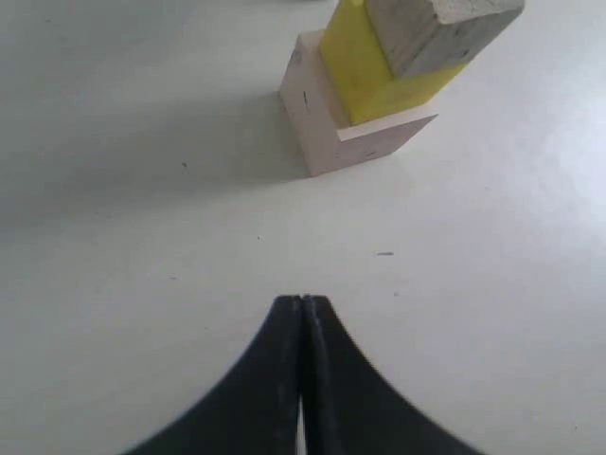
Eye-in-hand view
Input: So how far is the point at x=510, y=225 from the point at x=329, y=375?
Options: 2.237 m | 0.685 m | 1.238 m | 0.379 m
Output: 0.379 m
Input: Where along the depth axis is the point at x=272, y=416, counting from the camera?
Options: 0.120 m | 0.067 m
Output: 0.067 m
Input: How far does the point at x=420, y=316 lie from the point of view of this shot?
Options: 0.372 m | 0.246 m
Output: 0.372 m
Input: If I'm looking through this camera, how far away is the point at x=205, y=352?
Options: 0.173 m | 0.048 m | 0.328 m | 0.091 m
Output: 0.328 m
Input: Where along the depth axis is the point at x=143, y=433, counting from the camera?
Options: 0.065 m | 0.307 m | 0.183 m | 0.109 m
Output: 0.307 m
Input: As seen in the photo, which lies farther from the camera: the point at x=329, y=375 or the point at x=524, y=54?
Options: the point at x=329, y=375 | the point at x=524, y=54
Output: the point at x=524, y=54
